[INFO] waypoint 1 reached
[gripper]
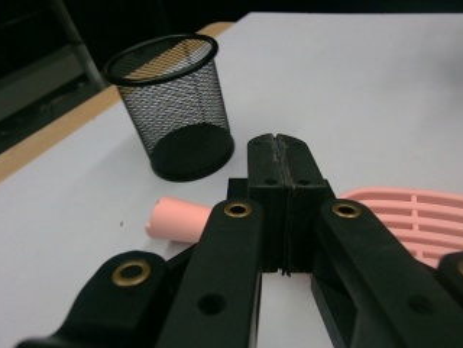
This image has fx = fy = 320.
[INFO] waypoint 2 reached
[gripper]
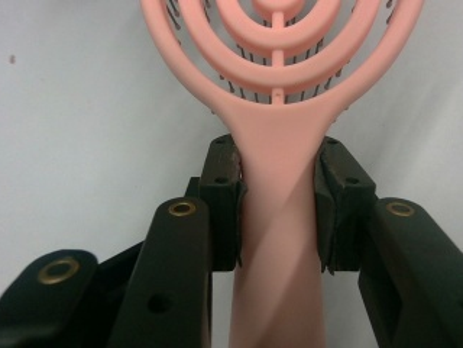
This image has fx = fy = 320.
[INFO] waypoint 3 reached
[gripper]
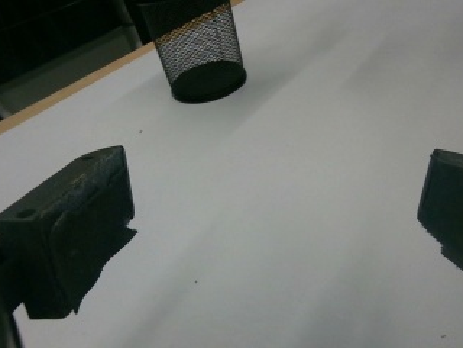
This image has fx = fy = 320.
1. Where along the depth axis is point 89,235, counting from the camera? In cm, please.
7.6 cm
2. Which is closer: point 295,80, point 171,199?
point 171,199
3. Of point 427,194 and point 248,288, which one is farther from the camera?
point 248,288
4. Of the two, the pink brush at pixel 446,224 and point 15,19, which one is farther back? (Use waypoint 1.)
point 15,19
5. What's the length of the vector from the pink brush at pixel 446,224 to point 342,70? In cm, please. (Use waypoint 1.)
27.7 cm
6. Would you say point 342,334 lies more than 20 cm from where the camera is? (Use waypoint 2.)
no
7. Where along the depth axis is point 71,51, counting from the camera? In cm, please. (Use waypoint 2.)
15.9 cm
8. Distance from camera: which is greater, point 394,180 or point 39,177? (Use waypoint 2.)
point 39,177
